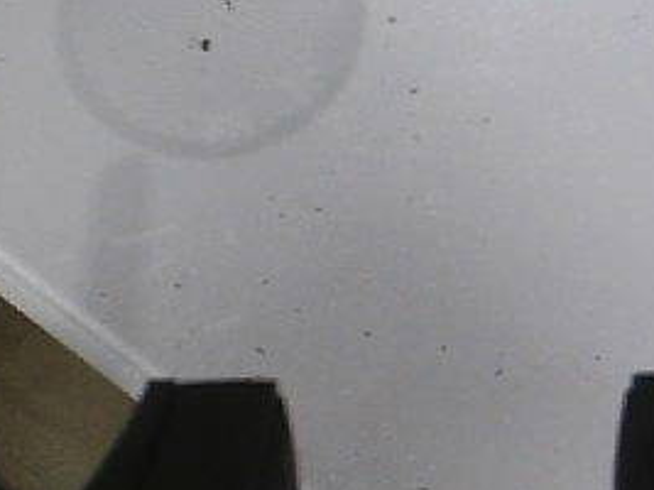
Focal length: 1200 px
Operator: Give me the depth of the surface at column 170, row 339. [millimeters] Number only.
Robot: 343
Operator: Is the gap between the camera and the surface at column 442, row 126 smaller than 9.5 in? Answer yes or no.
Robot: No
